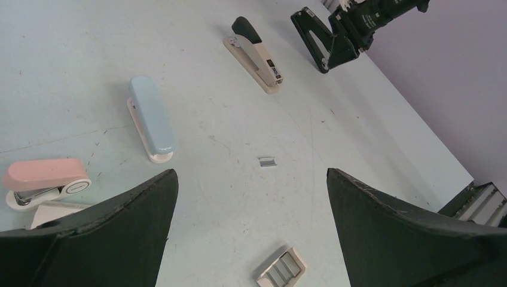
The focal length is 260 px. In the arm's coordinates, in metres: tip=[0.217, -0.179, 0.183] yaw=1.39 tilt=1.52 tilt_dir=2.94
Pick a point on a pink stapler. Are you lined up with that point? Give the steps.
Pink stapler: at (44, 180)
Spot straight below the gripper: (189, 249)
Offset right in the picture ≈ -0.142 m
Offset up in the picture ≈ 0.034 m
Picture right, in the arm's axes = (cos(yaw), sin(yaw)) = (cos(1.39), sin(1.39)) = (0.180, 0.984)
Picture up, in the arm's axes = (-sin(yaw), cos(yaw)) = (-0.984, 0.180)
Move = offset right · picture right + offset up · picture up = -0.142 · (0.180, 0.984) + 0.034 · (-0.984, 0.180) = (-0.059, -0.134) m
Target = tip + move = (0.217, -0.179) + (-0.059, -0.134) = (0.158, -0.313) m
Length of the move = √((-0.059)² + (-0.134)²) = 0.146 m
Lined up (within 0.02 m)? 0.146 ≥ 0.02, so no
